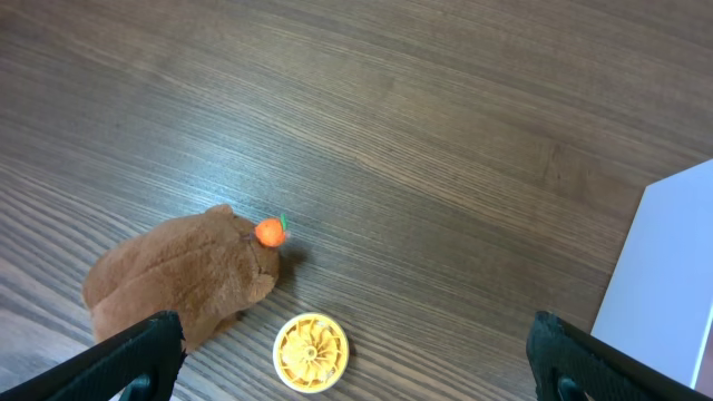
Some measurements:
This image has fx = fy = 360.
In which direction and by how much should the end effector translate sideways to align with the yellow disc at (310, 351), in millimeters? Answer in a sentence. The lateral shift required before the jaws line up with the yellow disc at (310, 351) is 31 millimeters to the left.
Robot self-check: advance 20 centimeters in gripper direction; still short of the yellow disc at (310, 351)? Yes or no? no
